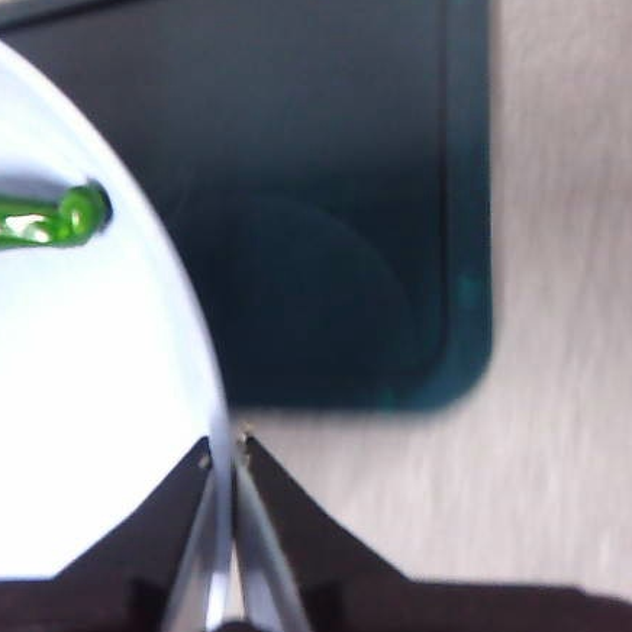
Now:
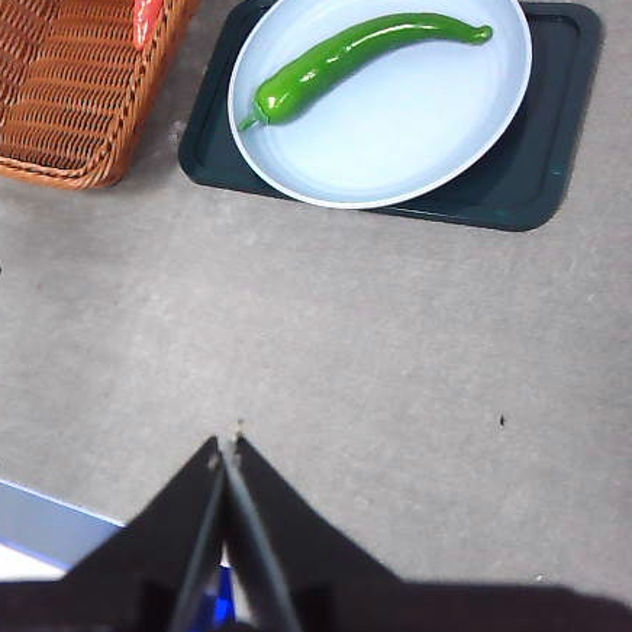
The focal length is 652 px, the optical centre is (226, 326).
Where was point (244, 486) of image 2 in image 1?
on the gripper
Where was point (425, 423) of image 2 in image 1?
out of view
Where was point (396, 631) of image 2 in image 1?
on the gripper
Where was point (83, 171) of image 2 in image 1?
out of view
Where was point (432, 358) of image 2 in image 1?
out of view
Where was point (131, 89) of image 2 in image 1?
out of view
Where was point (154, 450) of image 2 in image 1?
out of view
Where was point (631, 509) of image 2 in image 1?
out of view
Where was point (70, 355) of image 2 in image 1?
out of view
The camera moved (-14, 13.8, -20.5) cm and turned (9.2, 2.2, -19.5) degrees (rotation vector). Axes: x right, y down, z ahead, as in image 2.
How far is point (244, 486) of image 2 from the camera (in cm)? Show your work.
Match in image 1: it moves with the camera, so can't triangulate
Estimated depth ≈ 10.6 cm
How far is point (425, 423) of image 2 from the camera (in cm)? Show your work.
Match in image 1: out of view, so can't triangulate
Estimated depth ≈ 38.9 cm
